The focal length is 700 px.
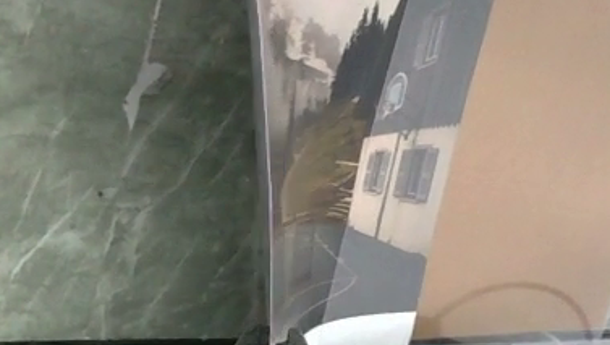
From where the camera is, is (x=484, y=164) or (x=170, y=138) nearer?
(x=170, y=138)

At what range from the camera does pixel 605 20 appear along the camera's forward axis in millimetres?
540

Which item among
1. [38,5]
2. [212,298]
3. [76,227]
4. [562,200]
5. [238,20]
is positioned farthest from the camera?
[562,200]

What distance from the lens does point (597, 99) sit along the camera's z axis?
563 mm

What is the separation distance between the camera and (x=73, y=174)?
30.6cm

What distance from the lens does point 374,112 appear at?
0.404 metres

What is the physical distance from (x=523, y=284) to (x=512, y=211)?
0.077 m

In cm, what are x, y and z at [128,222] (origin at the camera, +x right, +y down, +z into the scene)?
(-8.3, 2.4, 32.9)

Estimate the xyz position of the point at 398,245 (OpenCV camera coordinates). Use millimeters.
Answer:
(59, 47, 440)

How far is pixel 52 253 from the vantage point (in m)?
0.308

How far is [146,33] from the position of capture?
0.313 metres

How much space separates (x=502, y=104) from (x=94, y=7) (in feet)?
0.956

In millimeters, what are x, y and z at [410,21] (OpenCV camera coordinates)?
(59, -83, 405)

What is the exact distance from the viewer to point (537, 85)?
0.506m

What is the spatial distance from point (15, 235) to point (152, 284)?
73 mm

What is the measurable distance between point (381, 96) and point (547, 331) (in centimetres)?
33.2

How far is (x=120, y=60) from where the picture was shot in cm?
30.8

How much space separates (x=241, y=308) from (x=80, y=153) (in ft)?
0.428

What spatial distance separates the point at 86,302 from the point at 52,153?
7.3cm

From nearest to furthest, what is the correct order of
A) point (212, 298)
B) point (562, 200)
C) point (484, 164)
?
point (212, 298) < point (484, 164) < point (562, 200)

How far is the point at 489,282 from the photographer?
535 millimetres

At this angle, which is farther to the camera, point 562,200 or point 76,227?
point 562,200
